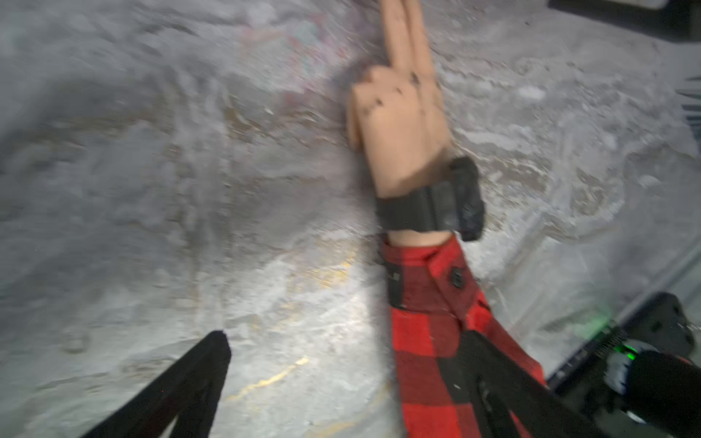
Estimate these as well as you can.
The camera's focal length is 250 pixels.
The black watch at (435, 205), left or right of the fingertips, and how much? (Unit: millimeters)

right: 55

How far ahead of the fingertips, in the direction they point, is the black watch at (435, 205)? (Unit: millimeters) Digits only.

72

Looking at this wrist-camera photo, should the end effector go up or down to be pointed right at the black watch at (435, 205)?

up

